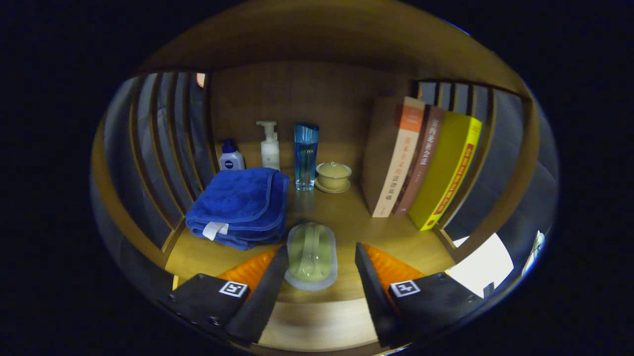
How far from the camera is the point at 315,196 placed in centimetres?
38.1

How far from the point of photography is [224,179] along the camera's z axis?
0.287 metres

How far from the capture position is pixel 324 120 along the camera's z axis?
0.359 meters

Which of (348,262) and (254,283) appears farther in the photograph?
(348,262)

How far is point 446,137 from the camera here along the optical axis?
20.7 cm

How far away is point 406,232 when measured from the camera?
280 millimetres

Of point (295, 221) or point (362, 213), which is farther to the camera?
point (362, 213)

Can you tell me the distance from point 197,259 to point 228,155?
0.281 metres

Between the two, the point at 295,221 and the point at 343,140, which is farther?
the point at 343,140

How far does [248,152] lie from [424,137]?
0.401m

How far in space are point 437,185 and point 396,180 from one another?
0.082 metres

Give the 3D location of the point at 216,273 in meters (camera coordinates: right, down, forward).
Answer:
(-0.163, 0.158, 0.174)

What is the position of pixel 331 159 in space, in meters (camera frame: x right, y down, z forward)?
(0.027, -0.075, 0.422)

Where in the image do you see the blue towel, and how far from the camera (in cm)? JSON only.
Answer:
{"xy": [240, 207], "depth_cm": 23.4}

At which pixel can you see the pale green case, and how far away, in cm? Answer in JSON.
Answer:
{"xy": [311, 254], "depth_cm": 17.9}

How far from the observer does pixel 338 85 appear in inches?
12.11

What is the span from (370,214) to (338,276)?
0.170m

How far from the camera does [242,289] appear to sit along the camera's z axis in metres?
0.061

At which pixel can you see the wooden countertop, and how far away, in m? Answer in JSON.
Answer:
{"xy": [346, 217], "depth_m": 0.319}

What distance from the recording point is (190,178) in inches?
10.66
